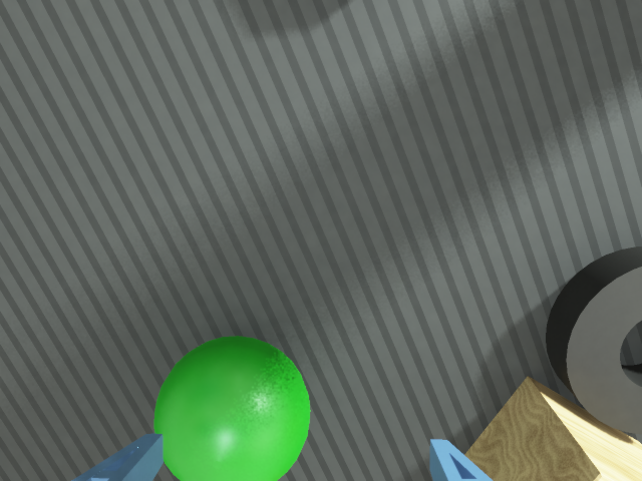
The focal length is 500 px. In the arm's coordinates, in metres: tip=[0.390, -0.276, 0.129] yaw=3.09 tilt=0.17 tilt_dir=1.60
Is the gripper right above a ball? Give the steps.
Ball: at (233, 412)
Going straight down, the gripper lands at: (306, 345)
Offset right in the image ≈ -0.021 m
Offset up in the image ≈ 0.002 m
Image right, in the arm's axes = (cos(yaw), sin(yaw)) = (cos(3.09), sin(3.09)) = (-0.999, 0.052)
Image up, in the arm's axes = (-sin(yaw), cos(yaw)) = (-0.052, -0.999)
Move = offset right × image right + offset up × image up = -0.021 × (-0.999, 0.052) + 0.002 × (-0.052, -0.999) = (0.021, -0.003) m
New position = tip + move = (0.390, -0.276) + (0.021, -0.003) = (0.411, -0.279) m
Distance to move = √(0.021² + (-0.003)²) = 0.021 m
Lined up (within 0.02 m)? 0.021 ≥ 0.02, so no
